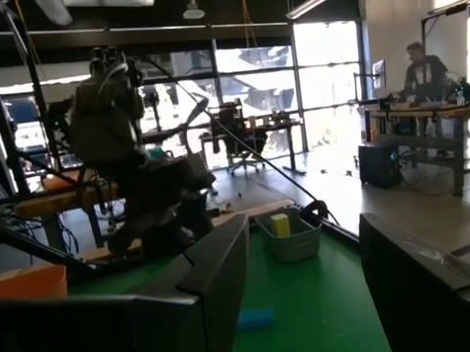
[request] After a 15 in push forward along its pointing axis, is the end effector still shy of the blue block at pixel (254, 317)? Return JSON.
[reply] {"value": false}
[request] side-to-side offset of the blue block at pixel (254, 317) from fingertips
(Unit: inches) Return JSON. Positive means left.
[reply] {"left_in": 1.5}
